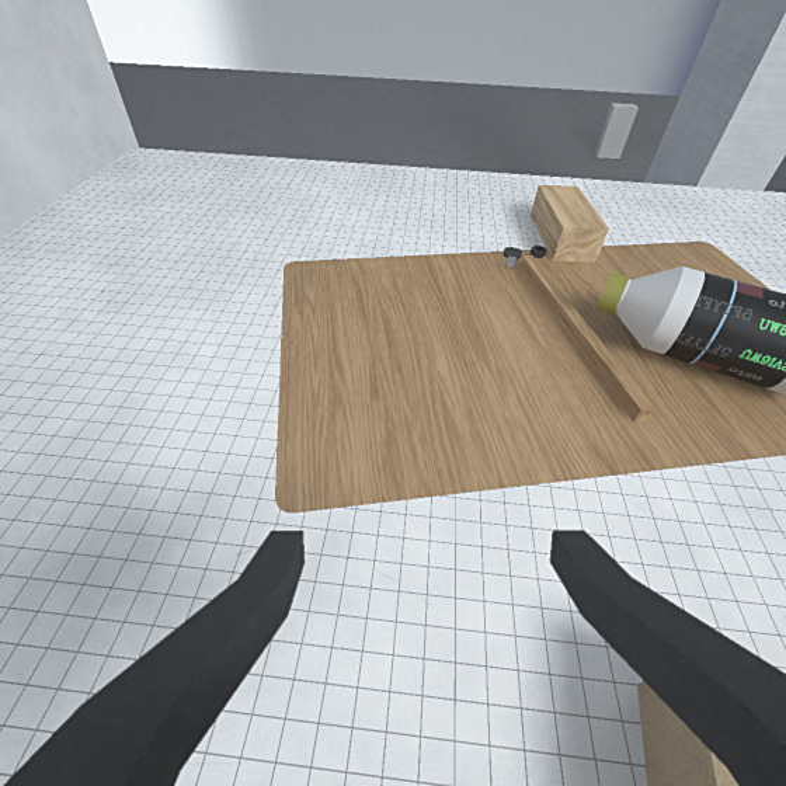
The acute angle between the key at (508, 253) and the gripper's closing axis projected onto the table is 72°.
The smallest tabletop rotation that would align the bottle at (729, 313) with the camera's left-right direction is 30°.
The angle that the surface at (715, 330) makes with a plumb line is 22°.
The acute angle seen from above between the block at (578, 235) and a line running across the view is 89°.
